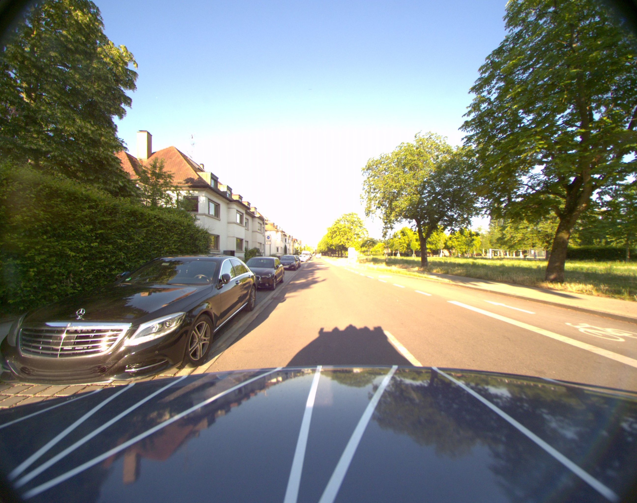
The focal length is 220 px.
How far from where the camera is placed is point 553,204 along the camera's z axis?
33.0 ft

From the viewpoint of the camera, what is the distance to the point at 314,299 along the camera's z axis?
822 centimetres

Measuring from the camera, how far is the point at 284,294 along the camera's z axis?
9.46 meters

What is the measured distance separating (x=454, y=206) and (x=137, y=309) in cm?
1701

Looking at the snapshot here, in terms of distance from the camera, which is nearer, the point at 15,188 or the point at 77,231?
the point at 15,188

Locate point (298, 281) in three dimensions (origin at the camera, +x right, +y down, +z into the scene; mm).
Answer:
(-1263, 1658, 13374)

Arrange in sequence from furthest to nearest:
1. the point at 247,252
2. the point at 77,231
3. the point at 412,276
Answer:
1. the point at 247,252
2. the point at 412,276
3. the point at 77,231

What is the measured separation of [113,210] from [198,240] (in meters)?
4.53

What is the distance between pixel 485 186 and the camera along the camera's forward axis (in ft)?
31.9

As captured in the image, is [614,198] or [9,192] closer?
[9,192]

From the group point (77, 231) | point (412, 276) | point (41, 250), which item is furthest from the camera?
point (412, 276)

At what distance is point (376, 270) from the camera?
18.4 metres

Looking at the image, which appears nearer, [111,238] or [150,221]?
[111,238]

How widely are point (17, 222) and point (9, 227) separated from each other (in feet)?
0.86

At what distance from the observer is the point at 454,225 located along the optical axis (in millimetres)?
15874

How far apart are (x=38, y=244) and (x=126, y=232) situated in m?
2.48

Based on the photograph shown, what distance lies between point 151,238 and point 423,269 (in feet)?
57.1

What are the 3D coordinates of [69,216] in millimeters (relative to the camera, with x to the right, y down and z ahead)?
(-5765, -865, 5155)

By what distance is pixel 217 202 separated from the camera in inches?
819

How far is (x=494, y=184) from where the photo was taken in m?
9.61

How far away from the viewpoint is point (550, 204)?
10088 millimetres

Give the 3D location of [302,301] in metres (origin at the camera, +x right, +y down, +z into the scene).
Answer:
(-0.63, 1.70, 8.03)

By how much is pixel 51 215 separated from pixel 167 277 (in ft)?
10.8
